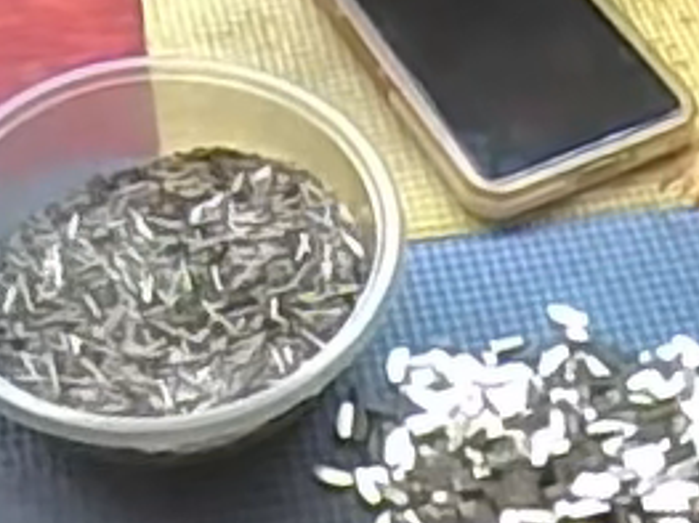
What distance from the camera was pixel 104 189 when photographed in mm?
411

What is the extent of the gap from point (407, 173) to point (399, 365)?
0.226ft

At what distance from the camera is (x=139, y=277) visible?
0.380m

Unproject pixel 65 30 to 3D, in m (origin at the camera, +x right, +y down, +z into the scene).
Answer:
(-0.090, -0.073, 0.489)

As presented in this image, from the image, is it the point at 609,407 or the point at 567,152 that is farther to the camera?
the point at 567,152

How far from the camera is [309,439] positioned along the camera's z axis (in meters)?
0.383

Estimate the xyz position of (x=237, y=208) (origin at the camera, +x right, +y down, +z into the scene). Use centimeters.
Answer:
(-2.9, -1.4, 39.8)

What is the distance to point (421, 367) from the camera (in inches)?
15.55

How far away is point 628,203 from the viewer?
436mm

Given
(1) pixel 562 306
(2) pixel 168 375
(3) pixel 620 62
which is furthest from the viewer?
(3) pixel 620 62

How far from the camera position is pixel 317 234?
38.5cm

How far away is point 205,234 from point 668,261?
0.129m

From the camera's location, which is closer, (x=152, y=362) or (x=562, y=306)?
(x=152, y=362)

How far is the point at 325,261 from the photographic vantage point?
37.7 centimetres

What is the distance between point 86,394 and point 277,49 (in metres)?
0.153

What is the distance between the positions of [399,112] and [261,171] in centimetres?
6.2

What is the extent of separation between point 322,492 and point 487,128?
0.125m

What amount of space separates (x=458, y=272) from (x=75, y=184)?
4.20 inches

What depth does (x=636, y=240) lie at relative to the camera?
428 mm

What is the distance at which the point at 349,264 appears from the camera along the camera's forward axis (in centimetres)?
37.7

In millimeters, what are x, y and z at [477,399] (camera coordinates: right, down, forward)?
(32, 35, 385)

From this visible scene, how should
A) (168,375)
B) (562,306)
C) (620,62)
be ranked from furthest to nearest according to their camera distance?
(620,62)
(562,306)
(168,375)
